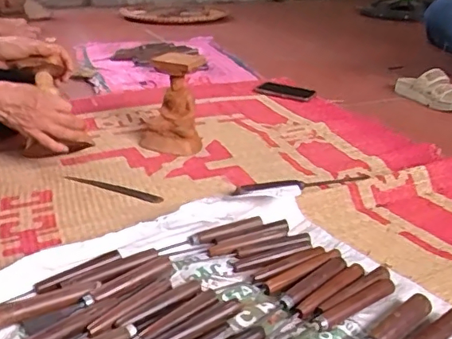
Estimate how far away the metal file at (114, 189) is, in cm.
87.7
